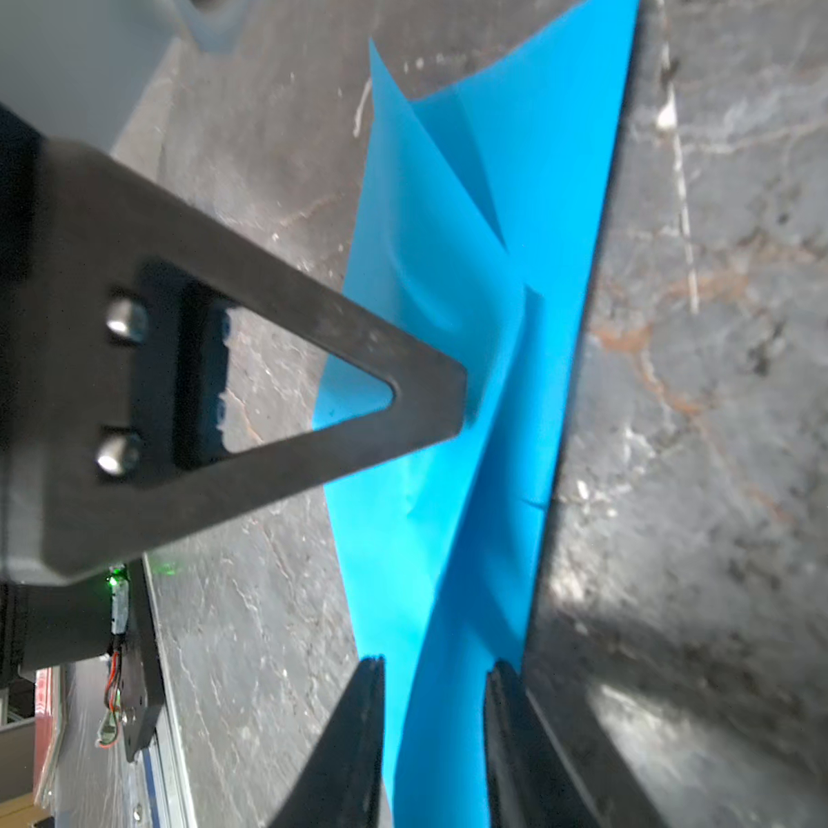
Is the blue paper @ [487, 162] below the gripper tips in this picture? nope
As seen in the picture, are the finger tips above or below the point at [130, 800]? above
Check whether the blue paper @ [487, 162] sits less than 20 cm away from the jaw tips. yep
